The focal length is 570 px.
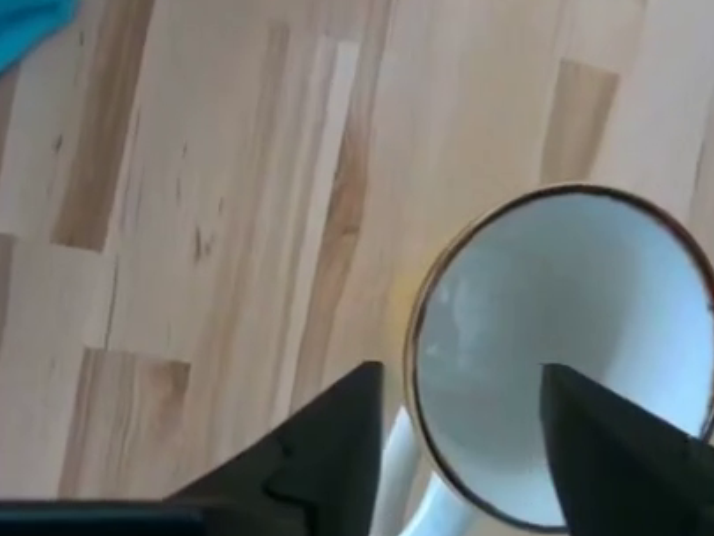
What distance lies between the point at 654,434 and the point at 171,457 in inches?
8.28

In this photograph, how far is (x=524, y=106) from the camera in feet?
0.784

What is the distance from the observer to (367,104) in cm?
23.6

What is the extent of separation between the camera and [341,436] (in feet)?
0.242

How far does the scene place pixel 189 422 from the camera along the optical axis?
0.237 meters

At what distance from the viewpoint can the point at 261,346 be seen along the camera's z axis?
0.238 m

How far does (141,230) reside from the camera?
234 millimetres

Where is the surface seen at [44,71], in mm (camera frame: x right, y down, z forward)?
(-116, -73, 230)

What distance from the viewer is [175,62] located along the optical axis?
232 mm

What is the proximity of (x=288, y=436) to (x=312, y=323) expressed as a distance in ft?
0.538

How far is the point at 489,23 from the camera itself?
0.237 m

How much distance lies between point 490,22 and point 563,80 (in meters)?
0.039

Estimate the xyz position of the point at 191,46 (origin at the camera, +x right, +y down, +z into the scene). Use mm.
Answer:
(-63, -85, 232)

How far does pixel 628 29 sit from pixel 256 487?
25.4 cm
